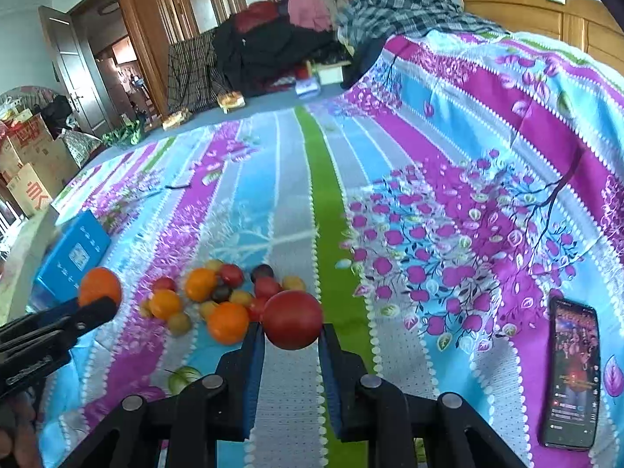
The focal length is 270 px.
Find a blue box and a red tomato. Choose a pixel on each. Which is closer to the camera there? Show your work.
Blue box: pixel (80, 248), depth ≈ 35.6 cm
Red tomato: pixel (292, 316), depth ≈ 11.0 cm
Comparison: 11.0 < 35.6
Closer to the camera: red tomato
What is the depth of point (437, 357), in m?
0.19
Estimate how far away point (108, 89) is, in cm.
198.8
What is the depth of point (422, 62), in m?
0.46
